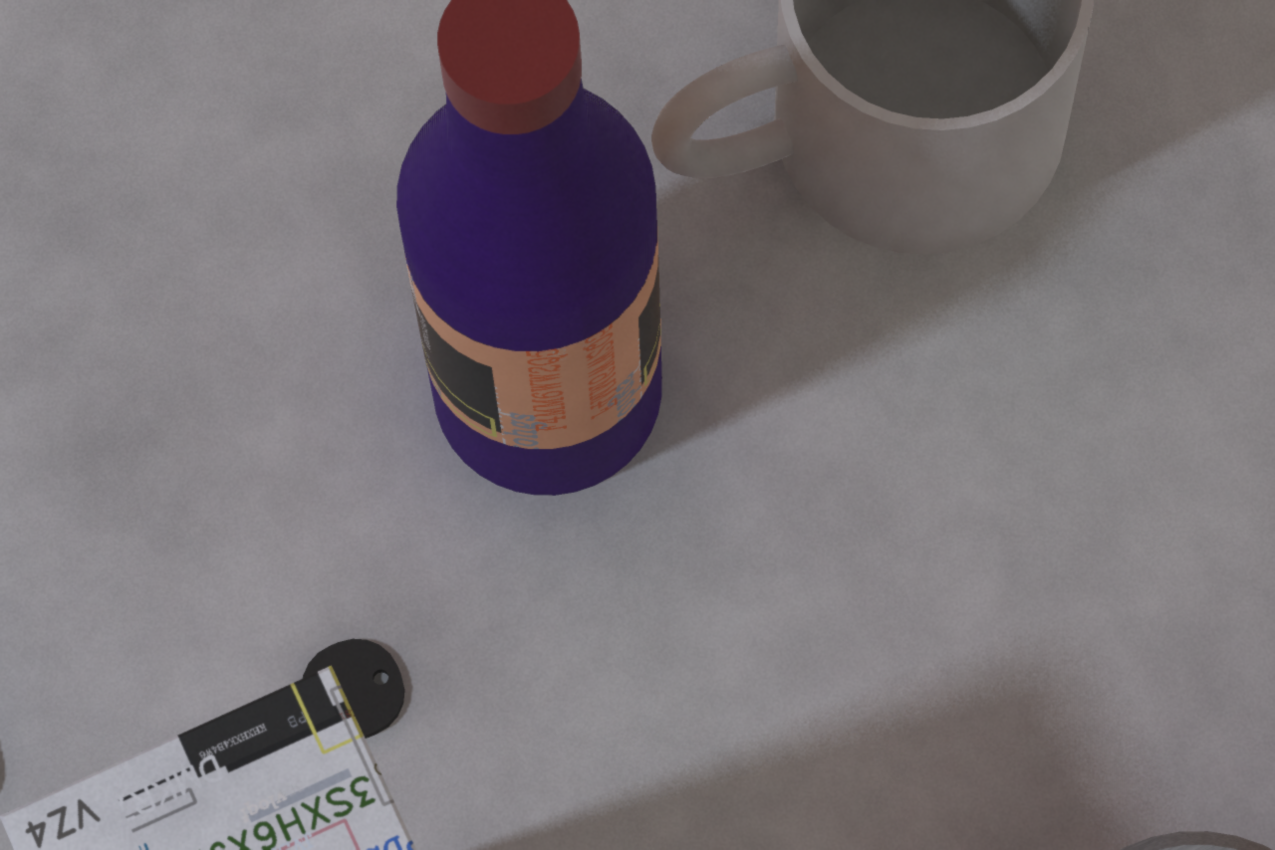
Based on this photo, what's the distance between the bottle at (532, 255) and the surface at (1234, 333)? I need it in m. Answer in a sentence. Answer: That's roughly 0.241 metres.
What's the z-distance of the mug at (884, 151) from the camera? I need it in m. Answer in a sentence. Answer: It's 1.071 metres away.
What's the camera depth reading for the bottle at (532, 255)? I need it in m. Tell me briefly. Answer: Around 0.967 metres.
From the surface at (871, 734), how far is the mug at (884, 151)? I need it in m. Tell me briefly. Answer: Approximately 0.149 metres.
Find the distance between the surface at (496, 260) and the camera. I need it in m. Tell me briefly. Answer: Maybe 0.969 metres.
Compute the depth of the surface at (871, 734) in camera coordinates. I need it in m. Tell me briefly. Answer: About 1.095 metres from the camera.
